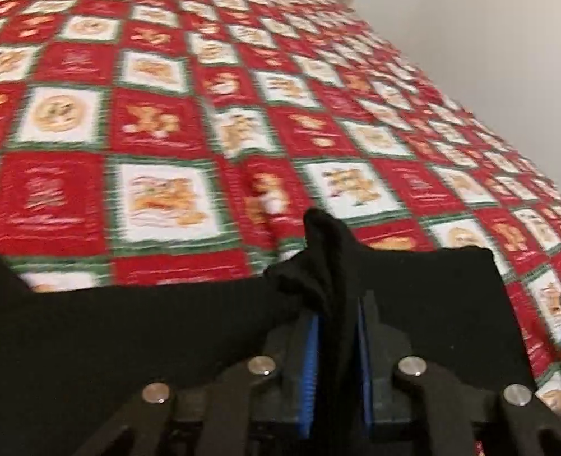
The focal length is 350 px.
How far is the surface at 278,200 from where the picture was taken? 28.4 centimeters
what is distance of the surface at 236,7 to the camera 62.2 centimeters
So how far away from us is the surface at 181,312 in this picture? 17.7 centimeters
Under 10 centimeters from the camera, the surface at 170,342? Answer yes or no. no
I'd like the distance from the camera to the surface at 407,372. 7.1 centimeters
